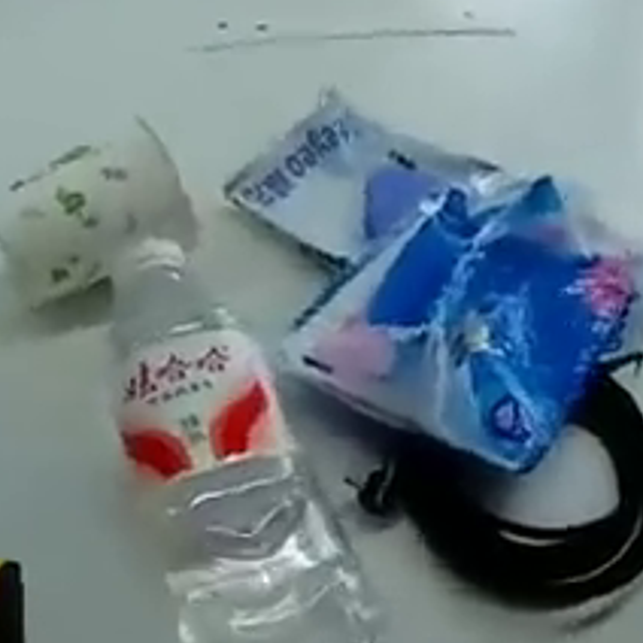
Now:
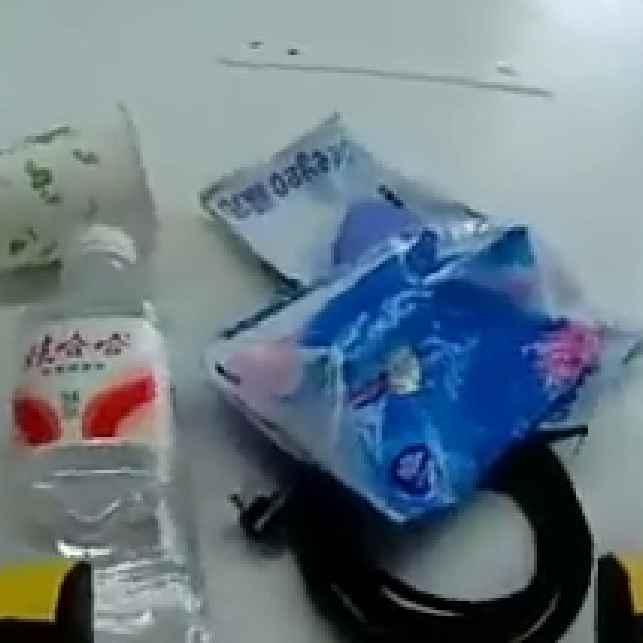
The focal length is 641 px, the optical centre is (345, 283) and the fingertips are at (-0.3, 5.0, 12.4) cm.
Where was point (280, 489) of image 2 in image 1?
[386, 461]
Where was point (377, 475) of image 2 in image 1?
[483, 431]
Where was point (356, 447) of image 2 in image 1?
[464, 411]
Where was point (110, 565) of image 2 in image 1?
[267, 570]
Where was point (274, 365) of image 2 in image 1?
[364, 348]
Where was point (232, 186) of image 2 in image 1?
[253, 174]
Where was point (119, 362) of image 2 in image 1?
[226, 377]
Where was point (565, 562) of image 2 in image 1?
out of view
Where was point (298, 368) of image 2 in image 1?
[389, 347]
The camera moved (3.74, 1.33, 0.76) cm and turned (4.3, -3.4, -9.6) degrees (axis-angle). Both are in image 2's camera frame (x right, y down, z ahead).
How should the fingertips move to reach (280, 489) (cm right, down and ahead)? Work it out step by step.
Match in image 1: (386, 461)
Lens distortion: small
With the camera's turn undone = (386, 461) rotated by (-4.3, 3.4, 9.6) degrees = (390, 522)
Parallax in x = 390 - 280 = 110 px
Pixels from centre = 390 - 345 = 45 px
Depth = (focal length * move right - pixels from centre * move ahead) / parallax = (641 * 3.74 - 45 * 0.76) / 110 = (2397.34 - 34.2) / 110 = 2363.14 / 110 = 21.5 cm
Right of the camera ~ -2.3 cm
Down from the camera ~ 7.2 cm
Offset = (right, down, depth) - fingertips = (-2.3, 7.2, 21.5) - (-0.3, 5.0, 12.4) = (-2.0, 2.2, 9.1) cm
Between the fingers? no
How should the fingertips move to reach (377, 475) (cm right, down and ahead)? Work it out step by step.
Match in image 1: (483, 431)
Lens distortion: small
With the camera's turn undone = (483, 431) rotated by (-4.3, 3.4, 9.6) degrees = (495, 510)
Parallax in x = 495 - 377 = 118 px
Pixels from centre = 495 - 345 = 150 px
Depth = (focal length * move right - pixels from centre * move ahead) / parallax = (641 * 3.74 - 150 * 0.76) / 118 = (2397.34 - 114) / 118 = 2283.34 / 118 = 19.4 cm
Right of the camera ~ 1.0 cm
Down from the camera ~ 6.0 cm
Offset = (right, down, depth) - fingertips = (1.0, 6.0, 19.4) - (-0.3, 5.0, 12.4) = (1.3, 1.0, 7.0) cm
Between the fingers? no
